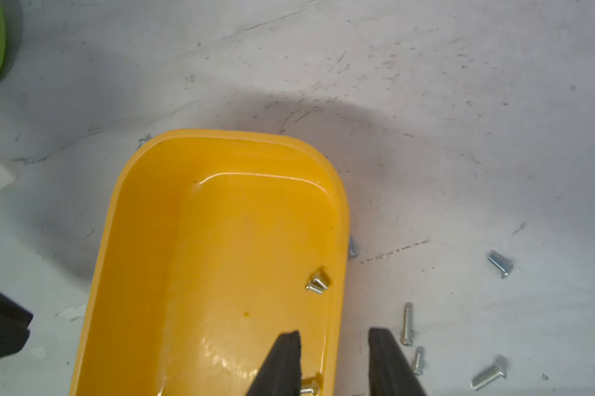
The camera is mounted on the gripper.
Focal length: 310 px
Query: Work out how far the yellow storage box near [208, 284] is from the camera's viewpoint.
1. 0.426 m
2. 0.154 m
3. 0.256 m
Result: 3.
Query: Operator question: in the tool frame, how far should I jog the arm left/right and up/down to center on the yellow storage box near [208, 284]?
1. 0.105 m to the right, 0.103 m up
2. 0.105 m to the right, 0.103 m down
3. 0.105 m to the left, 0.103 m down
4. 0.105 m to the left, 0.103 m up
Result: 3.
